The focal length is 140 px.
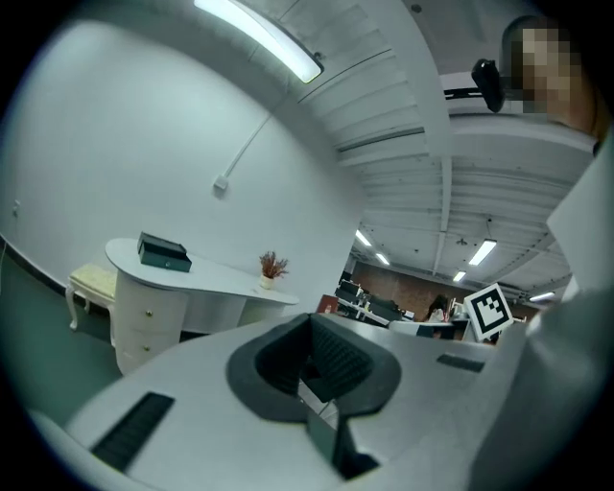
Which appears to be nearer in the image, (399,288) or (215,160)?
(215,160)

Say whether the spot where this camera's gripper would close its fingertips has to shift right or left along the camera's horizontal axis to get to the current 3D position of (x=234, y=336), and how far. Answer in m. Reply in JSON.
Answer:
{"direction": "left", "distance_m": 0.051}

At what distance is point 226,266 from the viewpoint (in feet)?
3.56

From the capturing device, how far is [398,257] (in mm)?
4405

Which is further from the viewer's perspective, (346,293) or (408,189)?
(346,293)

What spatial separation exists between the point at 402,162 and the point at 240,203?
189.3 centimetres

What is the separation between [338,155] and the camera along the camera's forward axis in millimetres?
1741

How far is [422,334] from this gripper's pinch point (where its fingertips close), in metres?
0.18

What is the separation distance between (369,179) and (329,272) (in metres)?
1.56

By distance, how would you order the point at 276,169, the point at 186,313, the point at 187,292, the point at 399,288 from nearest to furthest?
the point at 187,292
the point at 186,313
the point at 276,169
the point at 399,288

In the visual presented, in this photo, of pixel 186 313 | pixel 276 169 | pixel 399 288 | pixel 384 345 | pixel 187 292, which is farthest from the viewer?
pixel 399 288

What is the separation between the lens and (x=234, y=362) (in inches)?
1.89

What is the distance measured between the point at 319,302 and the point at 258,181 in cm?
168.3

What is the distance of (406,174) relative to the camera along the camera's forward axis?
1.60 metres

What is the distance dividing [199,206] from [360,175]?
2.13 metres

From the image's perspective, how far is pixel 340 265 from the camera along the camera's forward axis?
6.948 feet

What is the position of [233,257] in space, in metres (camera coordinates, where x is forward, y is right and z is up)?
(1.114, -0.610, -0.108)

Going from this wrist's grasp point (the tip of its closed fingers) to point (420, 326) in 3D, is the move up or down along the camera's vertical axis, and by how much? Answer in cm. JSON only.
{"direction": "down", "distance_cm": 6.7}

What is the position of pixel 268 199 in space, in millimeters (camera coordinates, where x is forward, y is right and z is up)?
(1235, -352, 398)

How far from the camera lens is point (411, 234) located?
9.657 feet

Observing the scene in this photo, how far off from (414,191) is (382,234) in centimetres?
193.4

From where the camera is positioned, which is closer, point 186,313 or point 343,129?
point 186,313

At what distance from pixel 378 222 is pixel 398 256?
2048 mm

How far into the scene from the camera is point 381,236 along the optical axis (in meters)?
3.73

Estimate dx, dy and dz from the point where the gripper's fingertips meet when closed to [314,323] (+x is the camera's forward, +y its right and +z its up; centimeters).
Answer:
(-1.1, -0.3, -0.5)

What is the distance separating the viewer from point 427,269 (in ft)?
13.93

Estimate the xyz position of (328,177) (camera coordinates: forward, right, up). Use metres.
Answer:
(1.683, 0.259, 0.824)
